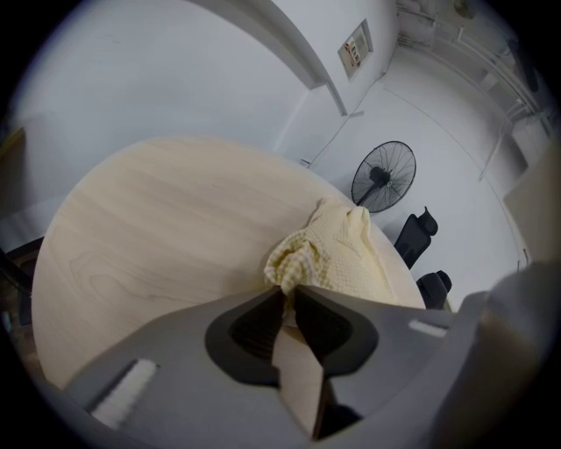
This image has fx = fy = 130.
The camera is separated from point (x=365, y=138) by 49.8 inches.
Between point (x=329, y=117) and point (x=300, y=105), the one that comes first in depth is point (x=300, y=105).
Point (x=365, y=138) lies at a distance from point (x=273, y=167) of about 61.3 inches.
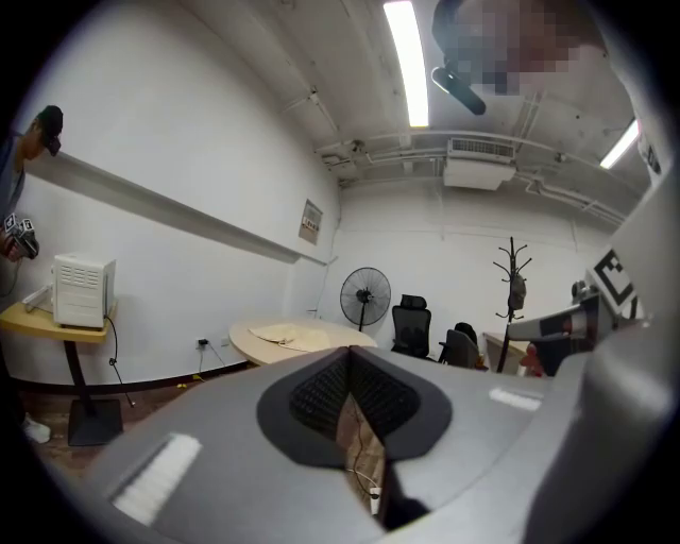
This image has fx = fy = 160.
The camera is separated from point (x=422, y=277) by 84.6 inches.
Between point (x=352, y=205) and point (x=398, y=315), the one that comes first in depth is point (x=398, y=315).
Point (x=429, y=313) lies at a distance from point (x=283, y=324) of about 65.1 inches.
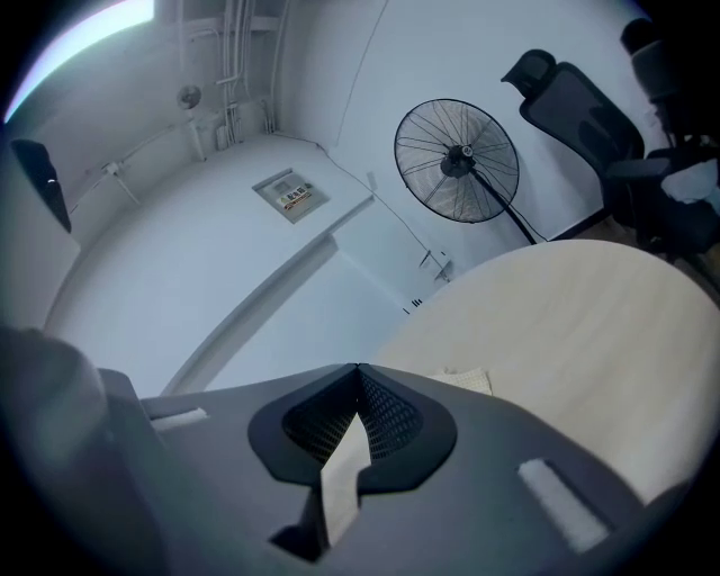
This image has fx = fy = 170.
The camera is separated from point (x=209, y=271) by 34.0 inches.
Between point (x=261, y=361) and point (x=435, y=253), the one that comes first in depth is point (x=261, y=361).
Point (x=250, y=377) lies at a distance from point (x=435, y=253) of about 69.5 inches.
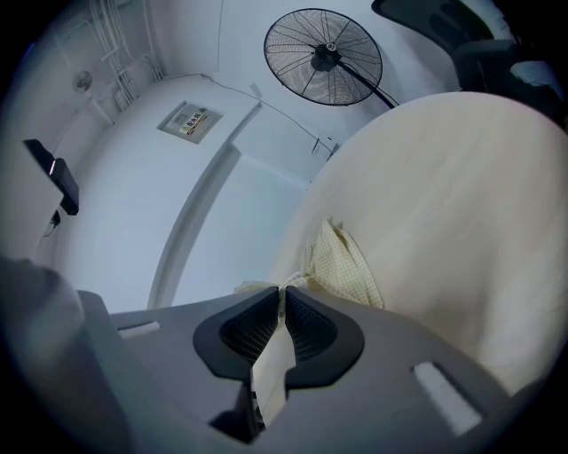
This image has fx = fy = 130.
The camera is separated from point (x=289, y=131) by 49.3 inches.
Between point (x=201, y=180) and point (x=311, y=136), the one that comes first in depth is point (x=201, y=180).
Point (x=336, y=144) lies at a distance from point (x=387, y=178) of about 56.9 inches.
